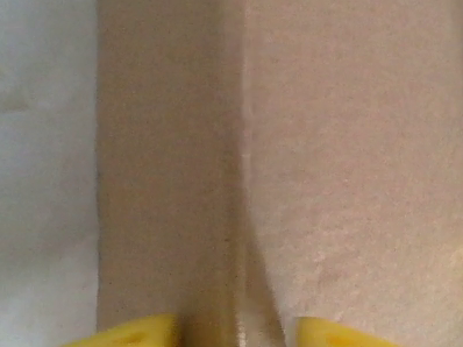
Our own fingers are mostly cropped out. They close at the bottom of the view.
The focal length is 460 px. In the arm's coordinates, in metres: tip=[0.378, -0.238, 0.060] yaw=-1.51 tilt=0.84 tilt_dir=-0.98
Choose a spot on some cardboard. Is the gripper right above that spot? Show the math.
Cardboard: at (313, 97)
Where the gripper would land: (235, 338)
Gap right in the image ≈ 0.015 m
Gap up in the image ≈ 0.050 m
Image right, in the arm's axes = (cos(yaw), sin(yaw)) = (cos(-1.51), sin(-1.51)) = (0.061, -0.998)
Image up, in the arm's axes = (-sin(yaw), cos(yaw)) = (0.998, 0.061)
Move = gap right · image right + gap up · image up = 0.015 · (0.061, -0.998) + 0.050 · (0.998, 0.061) = (0.051, -0.012) m
Goal = tip + move = (0.378, -0.238) + (0.051, -0.012) = (0.429, -0.250) m
Distance to move = √(0.051² + (-0.012)²) = 0.052 m
Lined up (within 0.02 m)? 0.052 ≥ 0.02, so no
